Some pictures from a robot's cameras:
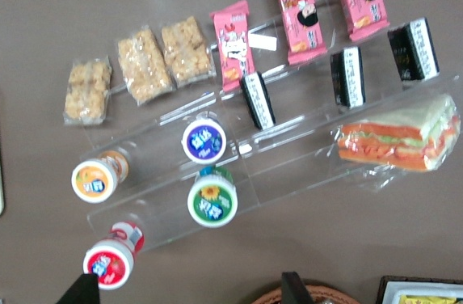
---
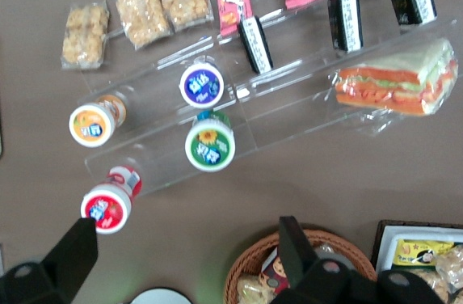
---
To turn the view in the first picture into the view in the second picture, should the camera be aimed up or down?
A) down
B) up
A

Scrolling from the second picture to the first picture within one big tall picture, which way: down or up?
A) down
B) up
B

